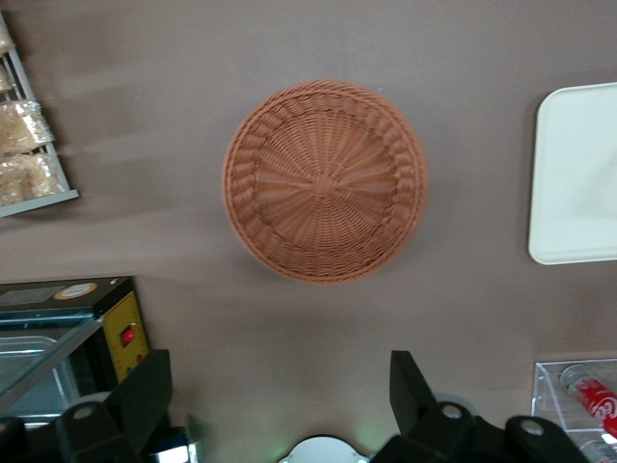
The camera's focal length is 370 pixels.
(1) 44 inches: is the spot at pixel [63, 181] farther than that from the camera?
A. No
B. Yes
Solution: A.
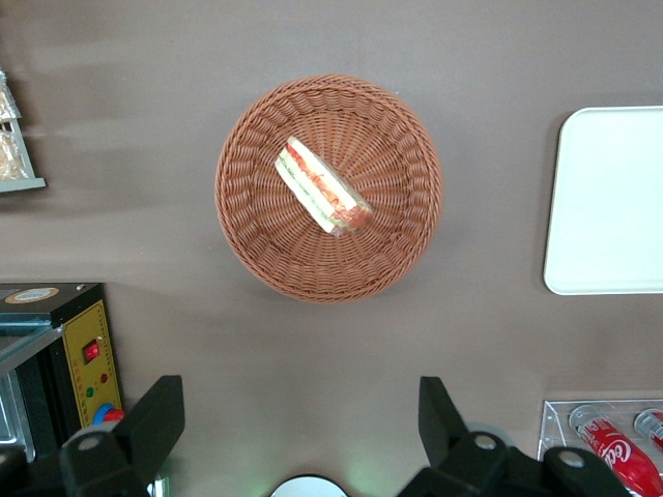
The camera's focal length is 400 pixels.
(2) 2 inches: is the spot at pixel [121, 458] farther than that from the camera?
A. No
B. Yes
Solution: B.
